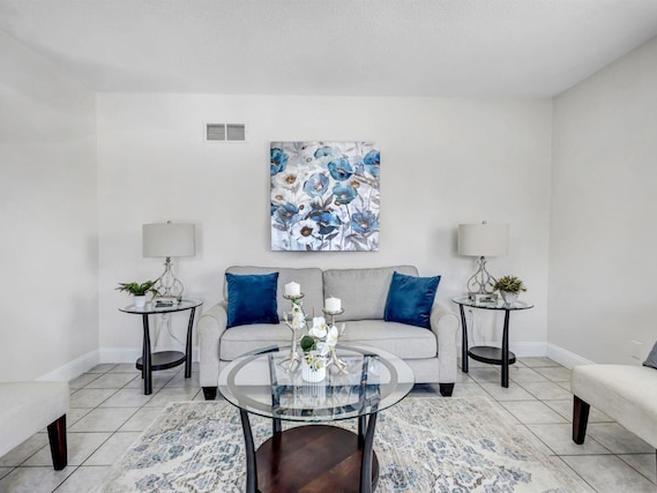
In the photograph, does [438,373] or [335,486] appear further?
[438,373]

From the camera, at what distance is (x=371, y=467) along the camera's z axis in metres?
1.57

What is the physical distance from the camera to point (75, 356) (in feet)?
11.0

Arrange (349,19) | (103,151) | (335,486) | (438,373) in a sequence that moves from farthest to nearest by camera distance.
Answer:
(103,151)
(438,373)
(349,19)
(335,486)

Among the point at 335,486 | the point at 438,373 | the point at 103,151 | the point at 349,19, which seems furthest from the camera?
the point at 103,151

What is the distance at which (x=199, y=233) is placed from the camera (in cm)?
372

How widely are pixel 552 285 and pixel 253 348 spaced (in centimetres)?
299

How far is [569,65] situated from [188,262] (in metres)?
3.76

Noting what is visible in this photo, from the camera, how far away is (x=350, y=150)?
371 cm

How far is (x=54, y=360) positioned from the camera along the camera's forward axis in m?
3.09

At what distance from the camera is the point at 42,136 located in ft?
9.73

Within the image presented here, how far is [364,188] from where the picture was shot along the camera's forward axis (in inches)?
146

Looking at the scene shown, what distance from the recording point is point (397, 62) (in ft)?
9.97

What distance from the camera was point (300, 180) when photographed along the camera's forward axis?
3683 millimetres

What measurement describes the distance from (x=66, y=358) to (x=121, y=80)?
2.46 metres

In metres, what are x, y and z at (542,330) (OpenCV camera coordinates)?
(2.19, 0.87, 3.92)

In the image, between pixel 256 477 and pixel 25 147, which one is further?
pixel 25 147

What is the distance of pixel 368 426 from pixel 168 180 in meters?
3.08

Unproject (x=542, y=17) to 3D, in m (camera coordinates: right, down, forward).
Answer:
(1.36, -1.45, 2.42)

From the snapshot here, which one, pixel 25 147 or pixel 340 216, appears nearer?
pixel 25 147

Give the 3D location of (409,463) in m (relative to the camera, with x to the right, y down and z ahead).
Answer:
(0.43, 1.15, 2.03)

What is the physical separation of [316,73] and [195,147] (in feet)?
4.53

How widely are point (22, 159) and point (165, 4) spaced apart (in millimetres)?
1564
